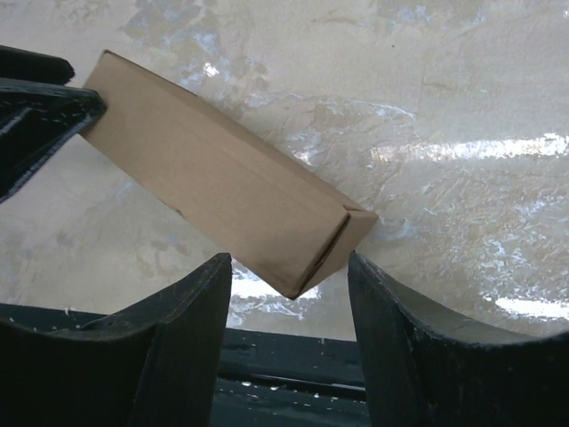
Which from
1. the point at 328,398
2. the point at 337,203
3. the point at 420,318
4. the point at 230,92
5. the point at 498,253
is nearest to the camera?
the point at 420,318

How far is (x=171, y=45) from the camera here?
11.95 inches

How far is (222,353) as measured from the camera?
0.288 m

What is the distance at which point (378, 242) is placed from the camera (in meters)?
0.244

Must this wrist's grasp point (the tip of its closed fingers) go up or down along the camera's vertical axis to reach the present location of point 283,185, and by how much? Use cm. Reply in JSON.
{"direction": "up", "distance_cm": 3.4}

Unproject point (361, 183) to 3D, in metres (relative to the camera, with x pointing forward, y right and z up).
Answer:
(0.248, 0.049, 0.025)

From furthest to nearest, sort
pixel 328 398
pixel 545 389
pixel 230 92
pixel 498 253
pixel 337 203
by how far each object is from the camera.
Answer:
pixel 230 92 > pixel 328 398 > pixel 498 253 > pixel 337 203 > pixel 545 389

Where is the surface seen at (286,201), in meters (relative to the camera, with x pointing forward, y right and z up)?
(0.164, -0.002, 0.008)

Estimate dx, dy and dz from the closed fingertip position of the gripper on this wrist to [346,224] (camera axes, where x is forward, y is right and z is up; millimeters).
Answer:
(9, 26, 15)

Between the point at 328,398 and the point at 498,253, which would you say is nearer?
the point at 498,253

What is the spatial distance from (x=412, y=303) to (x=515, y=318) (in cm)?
17.0

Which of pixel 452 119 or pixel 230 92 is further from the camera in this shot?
pixel 230 92

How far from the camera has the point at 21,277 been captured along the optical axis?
0.370 m

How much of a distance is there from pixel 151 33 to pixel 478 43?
0.876 feet

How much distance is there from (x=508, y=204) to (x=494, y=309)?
6.7 cm

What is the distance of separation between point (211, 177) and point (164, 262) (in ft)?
0.520

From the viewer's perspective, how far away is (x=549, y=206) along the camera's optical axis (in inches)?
8.22

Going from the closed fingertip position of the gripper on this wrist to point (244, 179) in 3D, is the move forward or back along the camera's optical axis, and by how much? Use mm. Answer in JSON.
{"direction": "forward", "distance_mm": 22}

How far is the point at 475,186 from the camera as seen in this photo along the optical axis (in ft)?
0.731

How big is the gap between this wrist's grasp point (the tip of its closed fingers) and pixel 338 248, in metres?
0.039

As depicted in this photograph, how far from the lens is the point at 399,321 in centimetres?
7.9

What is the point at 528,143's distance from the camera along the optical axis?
0.212m

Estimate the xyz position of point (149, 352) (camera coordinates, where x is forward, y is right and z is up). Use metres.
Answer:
(0.065, -0.026, -0.025)

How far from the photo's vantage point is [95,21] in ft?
1.096

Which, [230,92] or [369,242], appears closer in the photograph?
[369,242]

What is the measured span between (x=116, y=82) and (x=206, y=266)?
144 mm

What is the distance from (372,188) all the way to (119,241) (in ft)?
0.770
